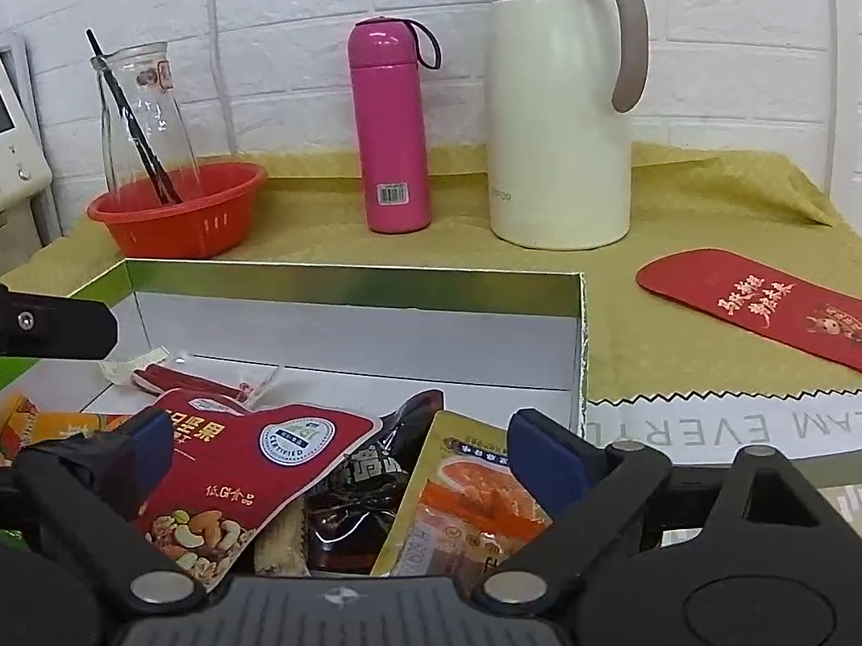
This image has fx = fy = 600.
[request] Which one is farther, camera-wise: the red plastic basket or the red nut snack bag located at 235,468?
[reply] The red plastic basket.
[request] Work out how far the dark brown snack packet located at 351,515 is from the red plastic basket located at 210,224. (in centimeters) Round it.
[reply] Approx. 37 centimeters.
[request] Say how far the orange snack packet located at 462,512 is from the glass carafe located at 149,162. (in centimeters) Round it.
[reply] Approx. 47 centimeters.
